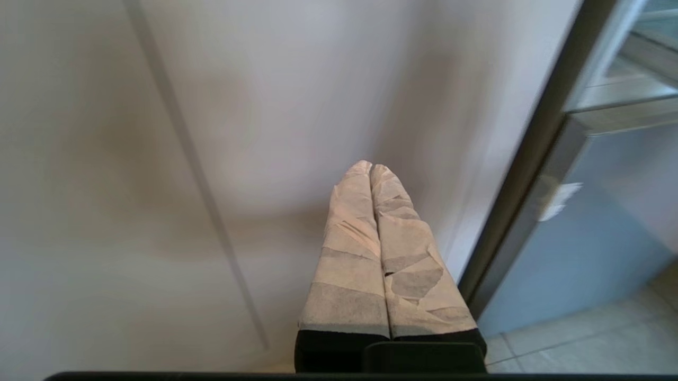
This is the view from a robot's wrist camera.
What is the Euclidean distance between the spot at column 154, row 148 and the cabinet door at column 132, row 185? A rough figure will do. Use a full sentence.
The spot at column 154, row 148 and the cabinet door at column 132, row 185 are 7 cm apart.
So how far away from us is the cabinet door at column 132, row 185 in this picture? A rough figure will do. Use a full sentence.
In camera coordinates, the cabinet door at column 132, row 185 has a depth of 45 cm.
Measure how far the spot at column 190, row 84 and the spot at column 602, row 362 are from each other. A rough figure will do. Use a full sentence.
As the crow flies, the spot at column 190, row 84 to the spot at column 602, row 362 is 130 cm.
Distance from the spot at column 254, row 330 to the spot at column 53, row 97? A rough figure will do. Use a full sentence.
Between the spot at column 53, row 97 and the spot at column 254, row 330, the distance is 64 cm.
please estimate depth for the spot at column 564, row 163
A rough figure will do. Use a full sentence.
The depth of the spot at column 564, row 163 is 56 cm.
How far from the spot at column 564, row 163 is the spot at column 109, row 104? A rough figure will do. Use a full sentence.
distance from the spot at column 109, row 104 to the spot at column 564, row 163 is roughly 65 cm
